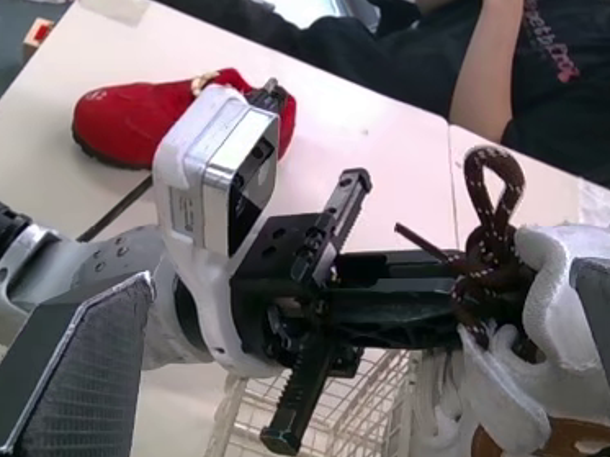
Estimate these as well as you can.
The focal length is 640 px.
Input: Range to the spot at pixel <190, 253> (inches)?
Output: about 8.3 inches
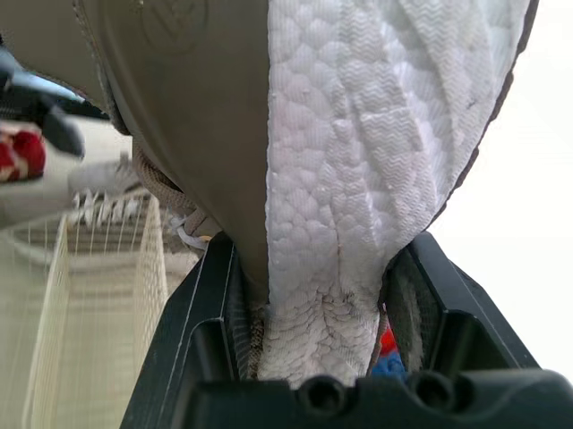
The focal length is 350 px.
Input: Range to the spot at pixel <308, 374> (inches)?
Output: about 4.0 inches
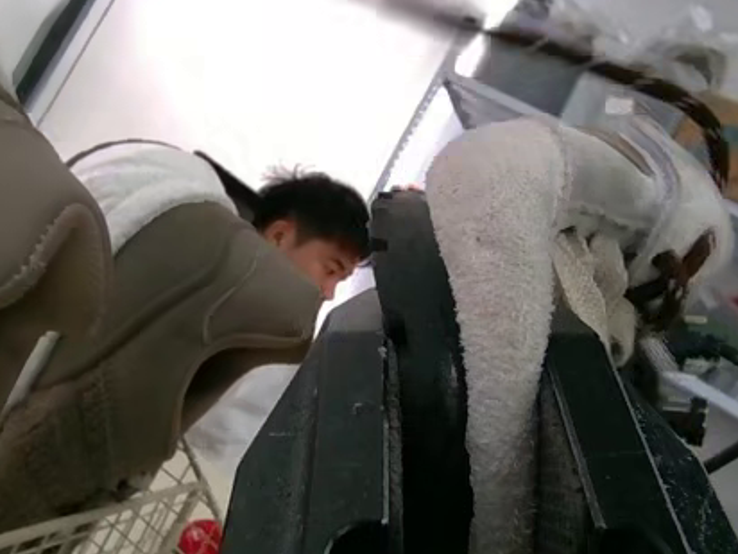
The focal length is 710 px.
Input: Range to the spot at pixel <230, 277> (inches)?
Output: about 10.2 inches
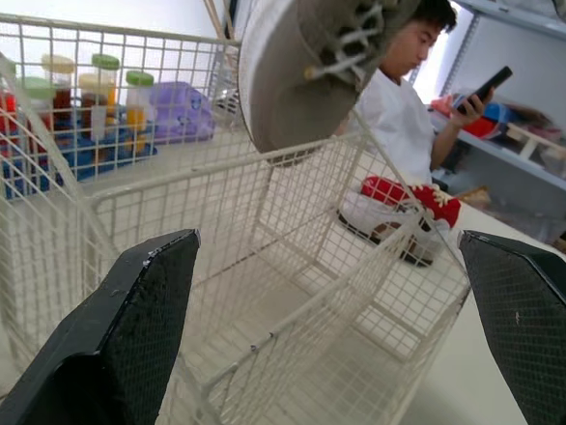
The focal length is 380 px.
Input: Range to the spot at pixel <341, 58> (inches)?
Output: about 9.8 inches
